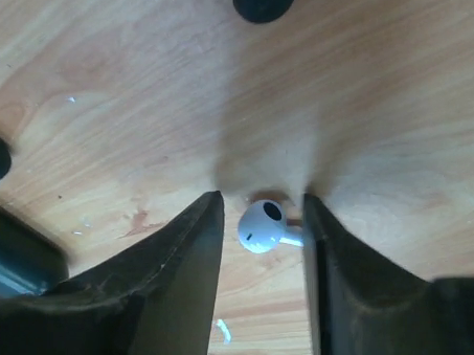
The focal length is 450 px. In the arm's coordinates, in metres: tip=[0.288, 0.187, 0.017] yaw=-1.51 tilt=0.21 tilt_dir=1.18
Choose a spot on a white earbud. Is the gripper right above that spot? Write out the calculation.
White earbud: pixel (262, 228)
Spot straight below the gripper: (263, 199)
Gap right in the image ≈ 0.002 m
Gap up in the image ≈ -0.005 m
Image right, in the arm's axes = (cos(yaw), sin(yaw)) = (cos(-1.51), sin(-1.51)) = (0.061, -0.998)
Image up, in the arm's axes = (-sin(yaw), cos(yaw)) = (0.998, 0.061)
Move = gap right × image right + gap up × image up = 0.002 × (0.061, -0.998) + (-0.005) × (0.998, 0.061) = (-0.005, -0.002) m
Target = tip + move = (0.288, 0.187) + (-0.005, -0.002) = (0.283, 0.185) m
Distance to move = √((-0.005)² + (-0.002)²) = 0.005 m
Lined up (within 0.02 m)? 0.005 < 0.02, so yes
